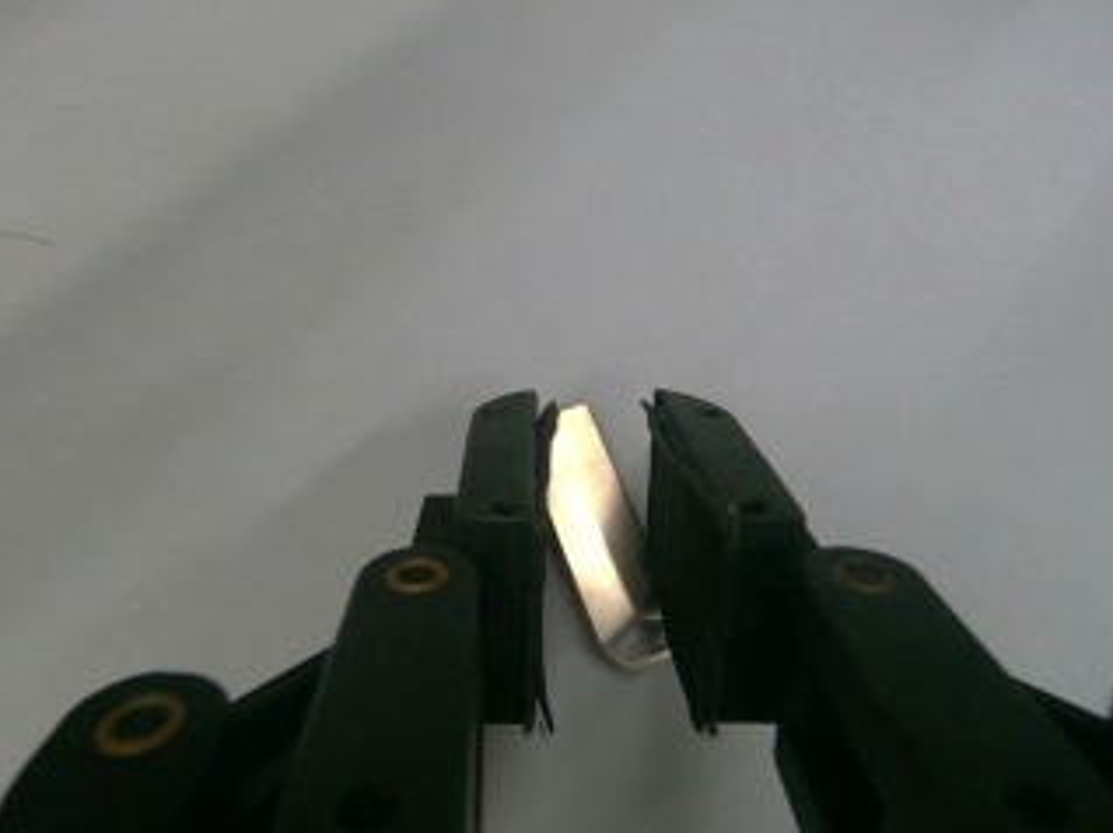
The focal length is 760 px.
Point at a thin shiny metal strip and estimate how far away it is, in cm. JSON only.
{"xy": [593, 516], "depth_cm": 9.3}
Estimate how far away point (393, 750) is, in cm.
5.2
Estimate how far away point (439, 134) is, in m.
0.135
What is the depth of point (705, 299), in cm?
12.6
